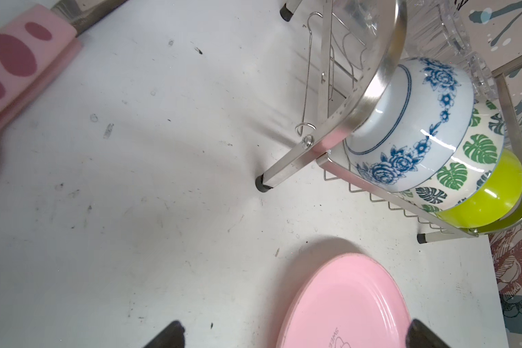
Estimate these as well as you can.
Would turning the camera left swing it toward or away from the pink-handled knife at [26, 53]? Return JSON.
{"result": "toward"}
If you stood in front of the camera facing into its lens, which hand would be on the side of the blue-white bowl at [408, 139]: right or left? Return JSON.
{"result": "left"}
